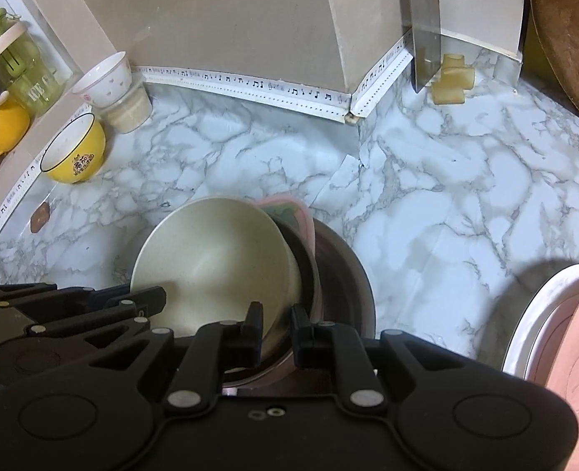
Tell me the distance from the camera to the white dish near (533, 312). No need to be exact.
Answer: The depth is 176 millimeters.
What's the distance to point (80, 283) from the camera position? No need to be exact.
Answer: Approximately 334 millimeters.
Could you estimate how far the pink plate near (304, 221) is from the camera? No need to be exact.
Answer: About 209 millimeters from the camera.
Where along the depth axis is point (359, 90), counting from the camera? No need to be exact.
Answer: Maybe 277 millimeters.
